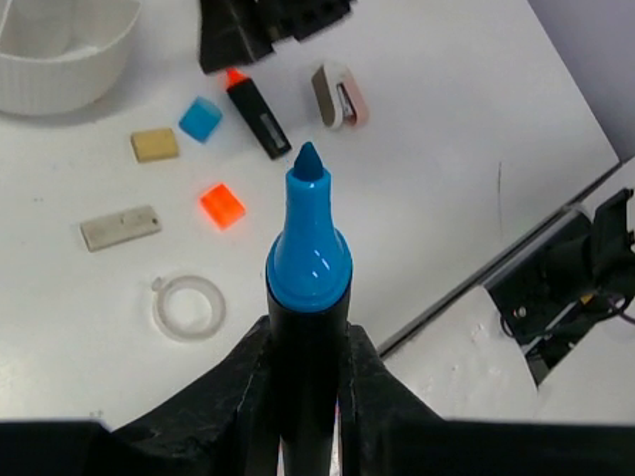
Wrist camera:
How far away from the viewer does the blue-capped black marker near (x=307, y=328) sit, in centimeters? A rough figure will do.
That's 11 centimeters.
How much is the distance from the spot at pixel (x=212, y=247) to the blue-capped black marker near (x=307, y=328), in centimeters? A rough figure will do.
~36 centimeters
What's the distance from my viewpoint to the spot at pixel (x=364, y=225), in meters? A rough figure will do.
It's 0.53 meters away.
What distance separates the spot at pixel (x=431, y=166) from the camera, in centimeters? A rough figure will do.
About 59 centimeters from the camera.
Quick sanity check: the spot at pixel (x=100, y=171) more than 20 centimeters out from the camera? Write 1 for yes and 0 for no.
1
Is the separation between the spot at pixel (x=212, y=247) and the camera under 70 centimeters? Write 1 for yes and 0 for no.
1
